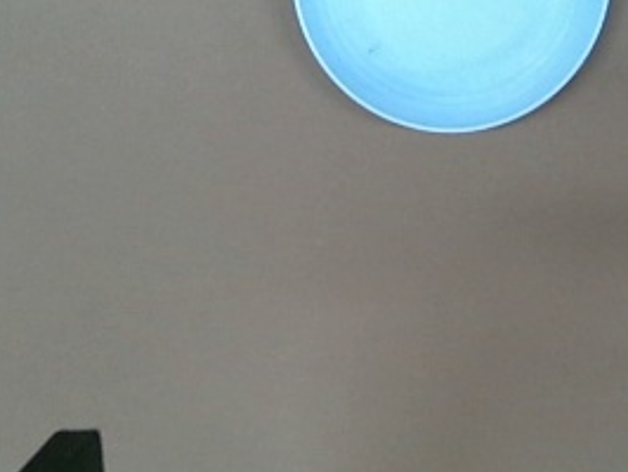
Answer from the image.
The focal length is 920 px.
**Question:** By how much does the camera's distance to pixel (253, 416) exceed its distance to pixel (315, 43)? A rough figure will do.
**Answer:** 0.12 m

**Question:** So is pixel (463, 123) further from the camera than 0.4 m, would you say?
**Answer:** yes

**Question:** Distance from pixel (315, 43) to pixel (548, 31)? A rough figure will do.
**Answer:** 0.15 m

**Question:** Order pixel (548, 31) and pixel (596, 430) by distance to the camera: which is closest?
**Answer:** pixel (548, 31)

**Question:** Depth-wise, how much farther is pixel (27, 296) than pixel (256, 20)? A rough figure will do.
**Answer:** 0.09 m

